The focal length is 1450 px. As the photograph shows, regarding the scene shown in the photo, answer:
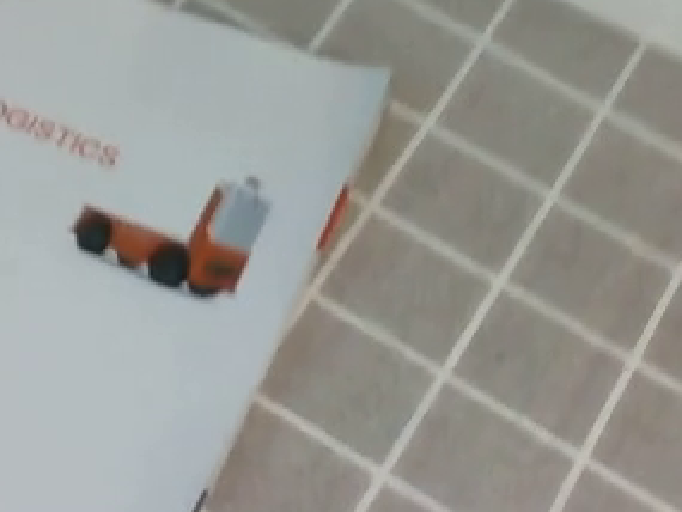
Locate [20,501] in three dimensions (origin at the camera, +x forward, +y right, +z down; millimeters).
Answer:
(404, -89, 68)

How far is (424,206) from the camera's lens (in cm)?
47.7

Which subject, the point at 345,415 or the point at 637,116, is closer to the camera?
the point at 345,415

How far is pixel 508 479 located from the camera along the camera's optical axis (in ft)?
1.431

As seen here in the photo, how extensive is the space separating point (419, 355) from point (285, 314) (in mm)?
44

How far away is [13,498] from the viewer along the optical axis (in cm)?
40.5

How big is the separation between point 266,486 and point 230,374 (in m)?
0.035

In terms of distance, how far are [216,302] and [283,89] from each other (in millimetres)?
85

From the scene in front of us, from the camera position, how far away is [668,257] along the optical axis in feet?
1.585

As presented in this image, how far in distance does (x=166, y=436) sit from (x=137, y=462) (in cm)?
1.1

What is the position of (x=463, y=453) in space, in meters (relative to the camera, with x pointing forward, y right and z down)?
(0.438, 0.037, 0.059)

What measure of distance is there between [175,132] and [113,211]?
36mm

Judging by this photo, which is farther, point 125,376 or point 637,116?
point 637,116

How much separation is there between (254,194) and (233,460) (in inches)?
3.52

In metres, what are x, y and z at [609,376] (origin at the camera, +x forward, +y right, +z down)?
(0.458, 0.084, 0.038)

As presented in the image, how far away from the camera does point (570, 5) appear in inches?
20.77

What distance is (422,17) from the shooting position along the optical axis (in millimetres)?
515

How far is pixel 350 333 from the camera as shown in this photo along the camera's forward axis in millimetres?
451

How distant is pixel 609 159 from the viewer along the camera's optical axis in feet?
1.636

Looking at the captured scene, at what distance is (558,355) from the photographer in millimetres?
459

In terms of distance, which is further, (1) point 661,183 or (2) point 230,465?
(1) point 661,183
